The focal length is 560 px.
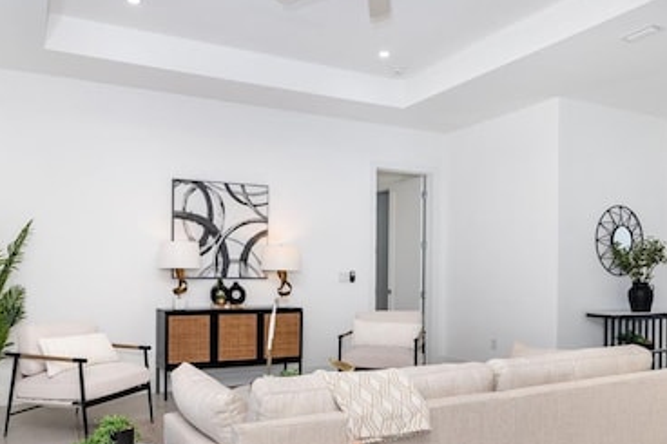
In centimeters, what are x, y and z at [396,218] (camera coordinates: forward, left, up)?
(797, -85, 3)

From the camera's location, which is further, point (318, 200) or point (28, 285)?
point (318, 200)

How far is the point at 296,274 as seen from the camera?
606cm

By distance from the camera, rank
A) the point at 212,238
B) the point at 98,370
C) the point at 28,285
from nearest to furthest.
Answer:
the point at 98,370, the point at 28,285, the point at 212,238

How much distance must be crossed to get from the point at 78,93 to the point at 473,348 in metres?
5.07

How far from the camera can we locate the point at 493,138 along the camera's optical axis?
22.0 feet

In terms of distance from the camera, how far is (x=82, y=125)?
511 cm

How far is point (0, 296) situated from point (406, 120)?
4605mm

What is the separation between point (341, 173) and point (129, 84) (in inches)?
96.9

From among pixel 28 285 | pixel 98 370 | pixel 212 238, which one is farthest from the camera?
pixel 212 238

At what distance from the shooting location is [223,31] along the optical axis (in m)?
4.87

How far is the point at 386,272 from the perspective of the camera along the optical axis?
8.18m

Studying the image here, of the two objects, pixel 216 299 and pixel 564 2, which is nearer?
pixel 564 2

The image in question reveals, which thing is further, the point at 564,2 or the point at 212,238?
the point at 212,238

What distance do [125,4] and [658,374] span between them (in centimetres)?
426

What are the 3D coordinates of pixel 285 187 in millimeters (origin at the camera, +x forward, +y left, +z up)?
(6106, 538, 360)

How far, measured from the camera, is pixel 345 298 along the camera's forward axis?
21.0 feet

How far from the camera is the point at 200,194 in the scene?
558cm

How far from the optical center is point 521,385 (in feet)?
8.09

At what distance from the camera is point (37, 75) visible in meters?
4.95

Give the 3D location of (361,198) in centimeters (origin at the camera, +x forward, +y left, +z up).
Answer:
(660, -30, 25)

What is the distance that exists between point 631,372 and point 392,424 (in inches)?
60.7

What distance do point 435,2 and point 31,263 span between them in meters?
3.99
